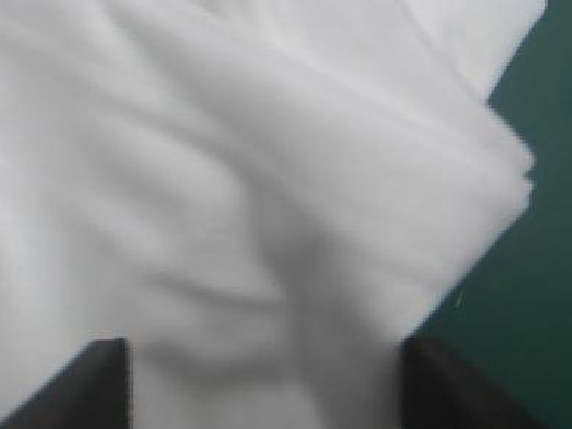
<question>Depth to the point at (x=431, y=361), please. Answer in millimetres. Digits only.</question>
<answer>109</answer>
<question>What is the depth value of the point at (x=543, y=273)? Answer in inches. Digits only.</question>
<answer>7.6</answer>
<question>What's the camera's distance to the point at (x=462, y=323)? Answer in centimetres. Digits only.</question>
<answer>19.5</answer>
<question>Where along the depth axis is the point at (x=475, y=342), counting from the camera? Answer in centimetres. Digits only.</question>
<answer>19.6</answer>
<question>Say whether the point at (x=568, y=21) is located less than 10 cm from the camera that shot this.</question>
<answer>No.</answer>
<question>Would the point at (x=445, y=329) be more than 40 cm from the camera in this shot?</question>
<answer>No.</answer>
